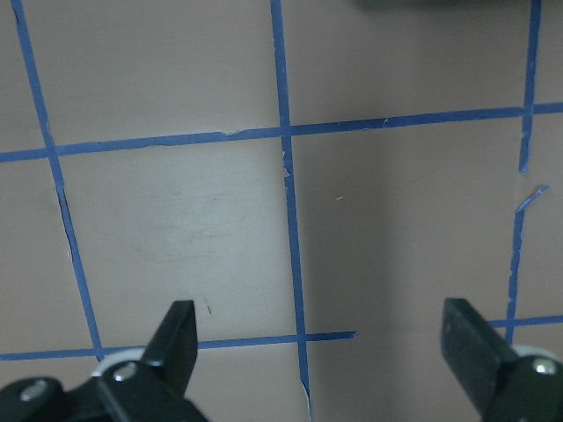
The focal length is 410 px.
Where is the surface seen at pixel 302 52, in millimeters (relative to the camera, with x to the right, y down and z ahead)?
(13, -150, 391)

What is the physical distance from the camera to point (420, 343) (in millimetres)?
480

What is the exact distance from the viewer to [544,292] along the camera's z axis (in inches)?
18.16

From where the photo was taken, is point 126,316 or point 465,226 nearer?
point 465,226

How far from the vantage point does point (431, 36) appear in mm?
387

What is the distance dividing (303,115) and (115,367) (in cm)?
34.0

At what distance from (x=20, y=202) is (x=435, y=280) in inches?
17.96

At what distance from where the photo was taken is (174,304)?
0.454 feet

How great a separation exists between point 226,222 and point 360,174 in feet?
0.490

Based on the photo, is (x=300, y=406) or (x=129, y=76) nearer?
(x=129, y=76)

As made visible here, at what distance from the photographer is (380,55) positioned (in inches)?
15.43

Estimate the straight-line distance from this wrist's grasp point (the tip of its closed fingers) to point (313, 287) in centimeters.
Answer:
30.5

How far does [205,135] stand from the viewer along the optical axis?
16.26 inches

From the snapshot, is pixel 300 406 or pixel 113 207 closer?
pixel 113 207

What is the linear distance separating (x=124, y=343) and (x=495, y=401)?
1.570 feet

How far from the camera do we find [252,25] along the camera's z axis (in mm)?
385

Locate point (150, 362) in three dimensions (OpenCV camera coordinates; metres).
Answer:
(-0.036, 0.040, 0.108)

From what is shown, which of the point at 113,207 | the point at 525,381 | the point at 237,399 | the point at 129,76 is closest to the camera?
the point at 525,381

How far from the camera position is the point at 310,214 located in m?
0.436

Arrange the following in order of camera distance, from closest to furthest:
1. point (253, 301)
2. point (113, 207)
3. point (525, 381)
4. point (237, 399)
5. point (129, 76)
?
point (525, 381)
point (129, 76)
point (113, 207)
point (253, 301)
point (237, 399)

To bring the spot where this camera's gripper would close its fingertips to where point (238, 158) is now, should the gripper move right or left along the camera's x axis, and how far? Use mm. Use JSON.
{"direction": "left", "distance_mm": 62}

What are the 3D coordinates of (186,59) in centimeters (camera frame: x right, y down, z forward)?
(-9.7, -14.4, 39.3)

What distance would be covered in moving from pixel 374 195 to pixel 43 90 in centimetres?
34.6

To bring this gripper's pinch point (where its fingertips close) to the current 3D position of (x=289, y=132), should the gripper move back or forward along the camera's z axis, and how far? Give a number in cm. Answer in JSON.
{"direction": "forward", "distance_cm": 25.3}

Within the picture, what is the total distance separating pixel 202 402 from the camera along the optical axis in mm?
505

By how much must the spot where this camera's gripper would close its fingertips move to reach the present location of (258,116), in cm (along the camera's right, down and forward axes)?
(-4.2, -13.1, 24.8)

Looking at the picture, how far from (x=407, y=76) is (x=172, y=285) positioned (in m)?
0.330
